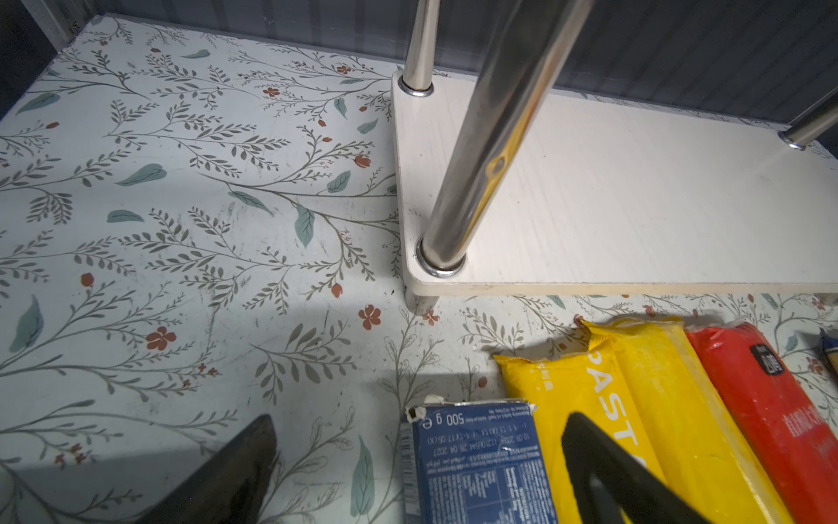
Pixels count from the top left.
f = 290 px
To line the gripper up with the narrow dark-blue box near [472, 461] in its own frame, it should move 2.8 centimeters right and 6.6 centimeters down.
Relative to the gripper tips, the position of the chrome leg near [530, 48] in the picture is higher.
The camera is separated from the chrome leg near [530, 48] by 7.7 centimeters.
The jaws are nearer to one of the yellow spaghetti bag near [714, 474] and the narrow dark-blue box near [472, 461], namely the narrow dark-blue box.
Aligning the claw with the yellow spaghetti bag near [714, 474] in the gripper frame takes 17.9 centimeters right and 9.9 centimeters down.
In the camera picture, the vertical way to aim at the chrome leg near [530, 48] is up.
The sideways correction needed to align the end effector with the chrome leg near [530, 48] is 2.9 centimeters right.
